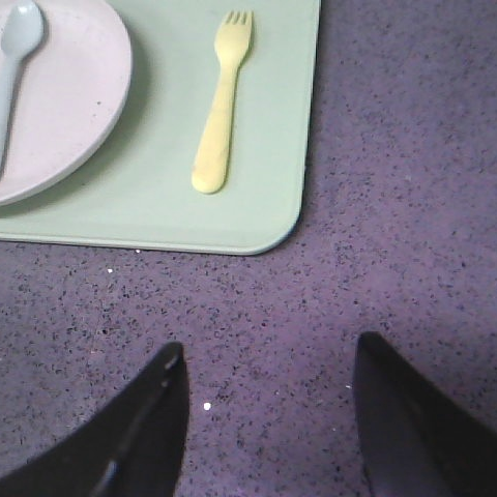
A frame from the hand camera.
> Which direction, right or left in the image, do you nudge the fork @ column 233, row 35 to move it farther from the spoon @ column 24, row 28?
right
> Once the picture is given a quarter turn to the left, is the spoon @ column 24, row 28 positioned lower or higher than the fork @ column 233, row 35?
lower
